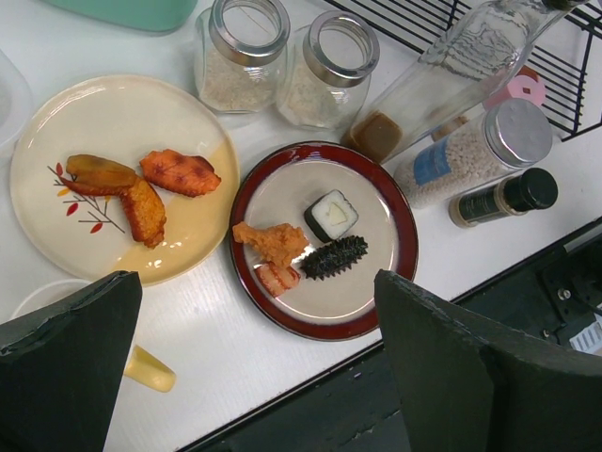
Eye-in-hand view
Question: On a mirror-reversed display of this view, which side of the mug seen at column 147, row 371 would the grain-filled jar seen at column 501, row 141 show up on, left or right?
A) left
B) right
Answer: A) left

Question: Suppose the robot is aiming for the mug but is positioned above the grain-filled jar by mistake. To fix this, should it move right or left?
A) right
B) left
Answer: B) left

Question: Which side of centre would the cream plate seen at column 119, row 117 appear on in a copy of this photo wrongly mirrored left-to-right twice, left or right?
A) right
B) left
Answer: B) left

